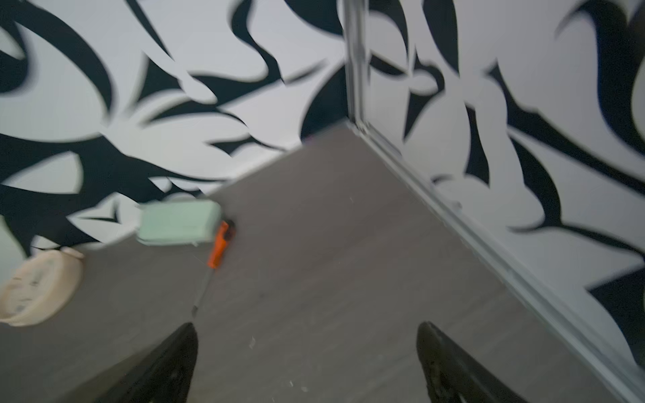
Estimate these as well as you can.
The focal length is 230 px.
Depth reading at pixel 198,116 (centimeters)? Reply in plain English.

The camera is separated from pixel 198,116 by 43.8 cm.

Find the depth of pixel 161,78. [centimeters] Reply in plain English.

Pixel 161,78 lies at roughly 38.3 cm from the camera.

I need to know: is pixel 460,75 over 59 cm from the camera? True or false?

False

